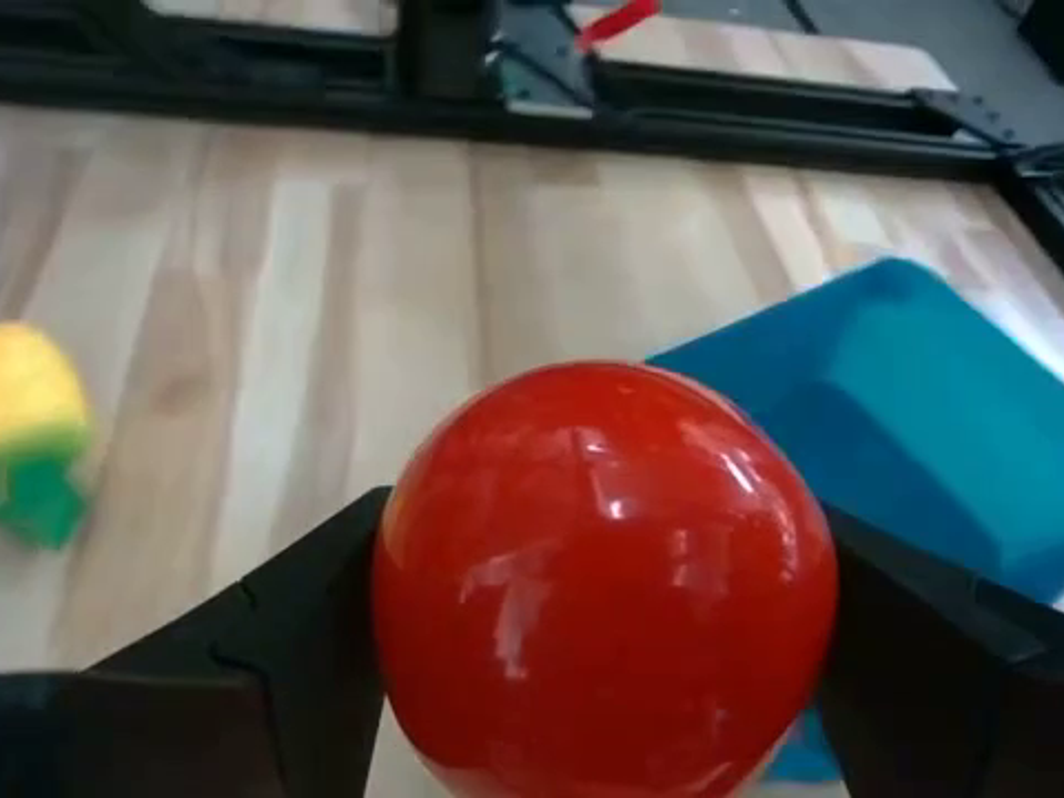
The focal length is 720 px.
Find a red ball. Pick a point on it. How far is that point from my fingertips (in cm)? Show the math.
Where the fingertips would meet: pixel (604, 517), depth ≈ 10.9 cm
Red ball: pixel (601, 581), depth ≈ 7.0 cm
Ahead = object depth − fingertip depth = 7.0 − 10.9 = -3.9 cm
Right of the fingertips ≈ -0.4 cm
Down from the fingertips ≈ 0.0 cm
Total distance = √(ahead² + right² + down²) = √((-3.9)² + (-0.4)² + 0.0²) = 3.9 cm
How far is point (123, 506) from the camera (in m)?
0.243
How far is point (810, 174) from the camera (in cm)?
44.1
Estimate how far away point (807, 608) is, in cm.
7.6
